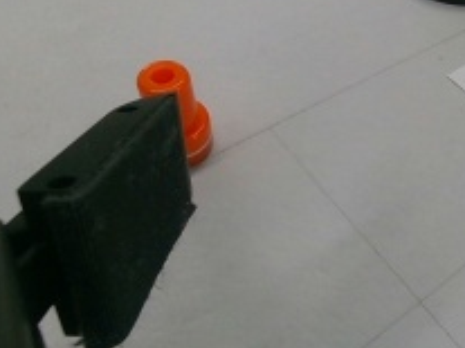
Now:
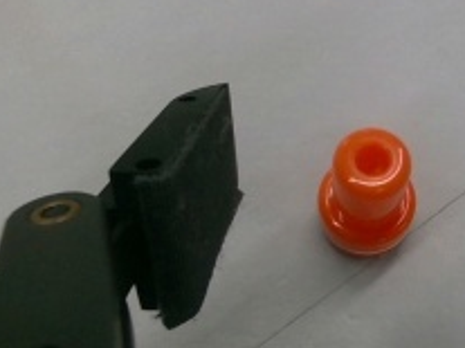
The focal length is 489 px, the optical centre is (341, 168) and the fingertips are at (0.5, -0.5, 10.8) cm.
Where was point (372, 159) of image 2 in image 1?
[164, 78]
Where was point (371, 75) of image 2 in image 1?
[205, 59]
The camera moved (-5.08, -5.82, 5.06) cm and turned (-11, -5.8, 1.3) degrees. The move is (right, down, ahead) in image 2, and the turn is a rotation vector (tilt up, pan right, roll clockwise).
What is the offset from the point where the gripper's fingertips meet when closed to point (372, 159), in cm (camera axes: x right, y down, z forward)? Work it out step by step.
In image 1: (164, 78)
Lens distortion: small
With the camera's turn undone = (164, 78) rotated by (11, 5.8, -1.3) degrees = (207, -16)
Disparity in y = -16 - 159 = -175 px
Pixels from centre = -16 - 168 = -184 px
Depth = (focal length * move down - pixels from centre * move ahead) / disparity = (489 * (-5.82) - (-184) * 5.06) / (-175) = (-2845.98 - (-931.04)) / (-175) = -1914.94 / (-175) = 10.9 cm
Right of the camera = (x - centre x) * depth / focal length = (372 - 341) * 10.9 / 489 = 0.7 cm
Down from the camera = (y - centre y) * depth / focal length = (159 - 168) * 10.9 / 489 = -0.2 cm
From the fingertips = (right, down, depth) - fingertips = (0.7, -0.2, 10.9) - (0.5, -0.5, 10.8) = (0.2, 0.3, 0.1) cm
Between the fingers? yes
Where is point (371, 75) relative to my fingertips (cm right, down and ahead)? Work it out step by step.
In image 1: (205, 59)
Lens distortion: small
With the camera's turn undone = (205, 59) rotated by (11, 5.8, -1.3) degrees = (247, -39)
Disparity in x = 247 - 371 = -124 px
Pixels from centre = 247 - 341 = -94 px
Depth = (focal length * move right - pixels from centre * move ahead) / disparity = (489 * (-5.08) - (-94) * 5.06) / (-124) = (-2484.12 - (-475.64)) / (-124) = -2008.48 / (-124) = 16.2 cm
Right of the camera = (x - centre x) * depth / focal length = (371 - 341) * 16.2 / 489 = 1.0 cm
Down from the camera = (y - centre y) * depth / focal length = (75 - 168) * 16.2 / 489 = -3.1 cm
From the fingertips = (right, down, depth) - fingertips = (1.0, -3.1, 16.2) - (0.5, -0.5, 10.8) = (0.5, -2.6, 5.4) cm
Between the fingers? no
